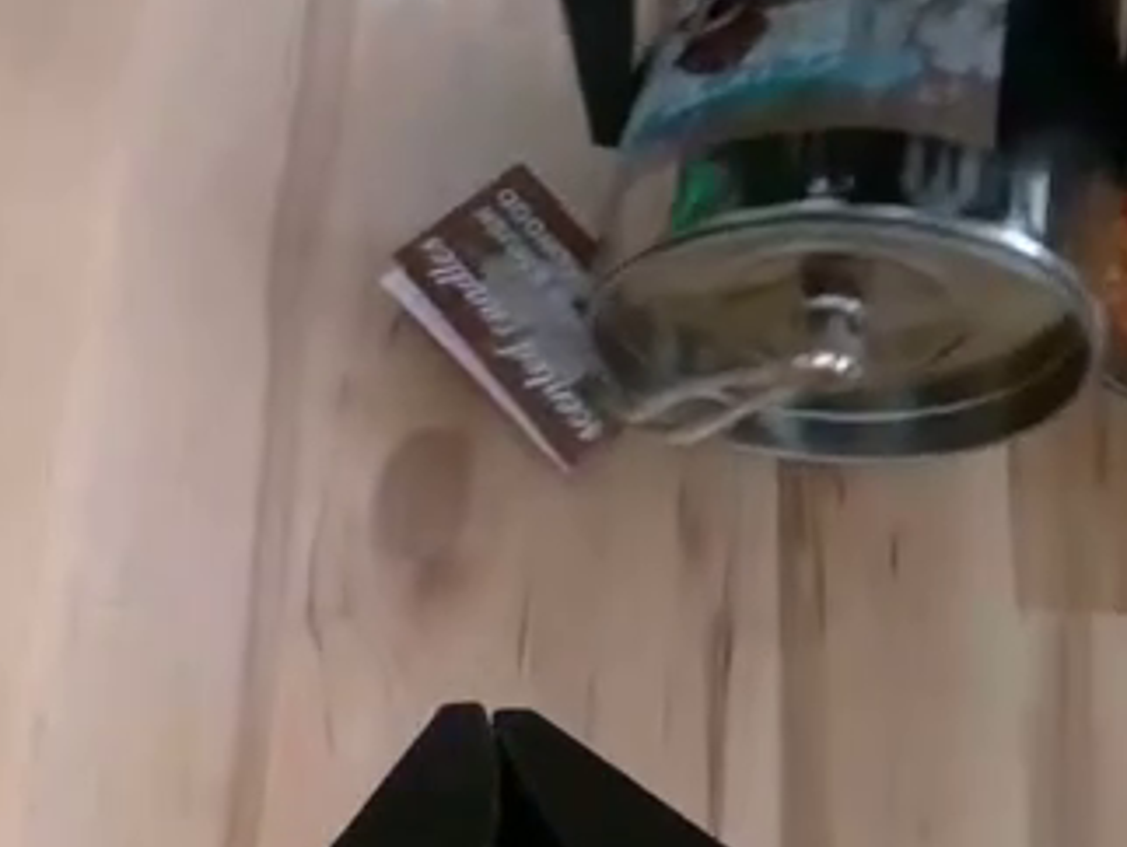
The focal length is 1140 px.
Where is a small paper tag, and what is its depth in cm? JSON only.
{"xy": [491, 274], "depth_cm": 21.7}
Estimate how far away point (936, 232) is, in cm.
14.5
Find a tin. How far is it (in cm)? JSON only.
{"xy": [862, 201], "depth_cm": 14.6}
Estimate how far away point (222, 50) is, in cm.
23.0
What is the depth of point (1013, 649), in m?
0.202
